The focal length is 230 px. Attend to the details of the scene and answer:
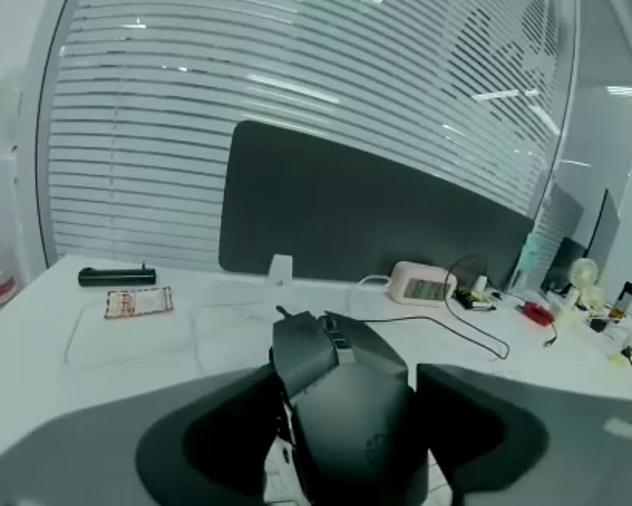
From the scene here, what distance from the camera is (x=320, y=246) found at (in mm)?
396

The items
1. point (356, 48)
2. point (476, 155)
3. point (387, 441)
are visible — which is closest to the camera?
point (387, 441)

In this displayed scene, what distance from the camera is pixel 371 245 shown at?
416 mm

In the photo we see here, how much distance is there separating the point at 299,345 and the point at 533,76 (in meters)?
0.880

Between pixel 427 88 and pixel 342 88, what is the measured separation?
0.606ft

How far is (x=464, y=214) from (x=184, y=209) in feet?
1.766

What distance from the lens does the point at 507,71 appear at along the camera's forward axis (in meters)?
0.384

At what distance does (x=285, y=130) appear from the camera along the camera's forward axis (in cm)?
30.7

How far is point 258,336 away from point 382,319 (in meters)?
0.201

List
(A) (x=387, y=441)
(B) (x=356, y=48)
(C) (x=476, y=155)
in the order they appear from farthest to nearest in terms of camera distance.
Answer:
(C) (x=476, y=155) → (B) (x=356, y=48) → (A) (x=387, y=441)

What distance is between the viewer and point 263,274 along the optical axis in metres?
0.394

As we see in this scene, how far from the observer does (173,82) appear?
290 millimetres

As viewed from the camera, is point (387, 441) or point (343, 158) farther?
point (343, 158)

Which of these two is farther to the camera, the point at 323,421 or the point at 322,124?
the point at 322,124

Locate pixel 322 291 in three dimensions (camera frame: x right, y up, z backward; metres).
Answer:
(0.010, -0.069, -0.414)

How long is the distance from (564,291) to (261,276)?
1194 mm

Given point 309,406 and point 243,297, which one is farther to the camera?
point 243,297

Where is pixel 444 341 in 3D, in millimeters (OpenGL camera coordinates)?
(210, -149, -337)

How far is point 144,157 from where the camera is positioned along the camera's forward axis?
321 mm

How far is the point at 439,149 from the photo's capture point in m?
0.435

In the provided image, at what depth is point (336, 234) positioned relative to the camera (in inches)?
15.41

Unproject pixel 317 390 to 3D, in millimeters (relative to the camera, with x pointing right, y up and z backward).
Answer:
(0, -50, -78)

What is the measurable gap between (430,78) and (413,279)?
41.1 centimetres
